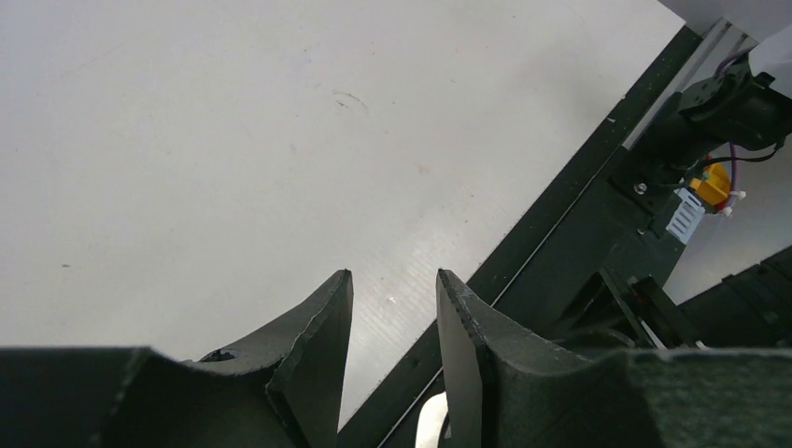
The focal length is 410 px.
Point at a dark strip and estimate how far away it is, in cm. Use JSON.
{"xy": [367, 428], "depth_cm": 34.8}
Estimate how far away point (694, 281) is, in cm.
46.1
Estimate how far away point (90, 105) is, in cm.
41.1
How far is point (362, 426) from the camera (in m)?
0.348
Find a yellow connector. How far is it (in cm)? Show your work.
Position in the image: (711, 187)
Edge pixels: (703, 173), (725, 199)
Apparent size = sqrt((725 - 703)^2 + (199 - 173)^2) = 34 px
True size ≈ 4.0 cm
Depth = focal length * true size / apparent size = 410 * 4.0 / 34 = 48.2 cm
